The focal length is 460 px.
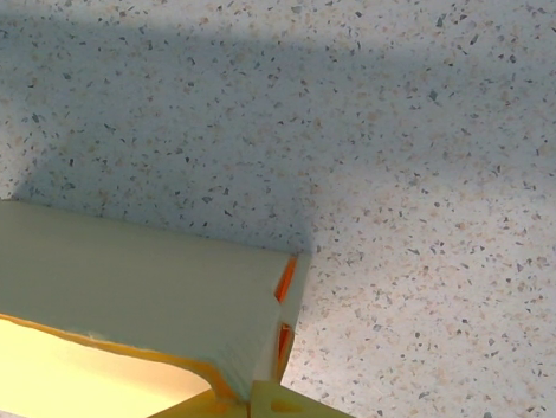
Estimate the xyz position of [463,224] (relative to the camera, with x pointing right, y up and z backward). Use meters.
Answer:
(0.081, -0.007, -0.209)

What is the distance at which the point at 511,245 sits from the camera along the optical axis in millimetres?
208

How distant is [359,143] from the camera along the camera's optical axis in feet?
0.70

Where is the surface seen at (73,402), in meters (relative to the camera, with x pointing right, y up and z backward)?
(-0.060, -0.057, -0.128)

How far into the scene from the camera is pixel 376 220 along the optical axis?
0.21 m

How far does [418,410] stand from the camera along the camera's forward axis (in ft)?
0.69

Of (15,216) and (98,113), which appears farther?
(98,113)

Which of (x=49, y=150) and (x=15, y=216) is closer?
(x=15, y=216)

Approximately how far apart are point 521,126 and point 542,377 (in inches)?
4.31

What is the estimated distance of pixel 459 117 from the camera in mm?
209

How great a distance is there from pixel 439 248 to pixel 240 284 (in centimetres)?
10.5

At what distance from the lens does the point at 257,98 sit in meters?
0.22

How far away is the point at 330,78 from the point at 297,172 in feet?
0.14

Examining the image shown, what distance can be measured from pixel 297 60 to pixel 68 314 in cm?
15.8

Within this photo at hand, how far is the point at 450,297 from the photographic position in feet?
0.69

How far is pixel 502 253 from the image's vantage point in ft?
0.68

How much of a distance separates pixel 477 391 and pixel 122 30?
0.770ft

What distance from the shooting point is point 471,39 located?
208 mm

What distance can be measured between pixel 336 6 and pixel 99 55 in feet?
0.37

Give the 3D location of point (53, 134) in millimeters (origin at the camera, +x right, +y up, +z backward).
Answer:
(-112, 37, -225)
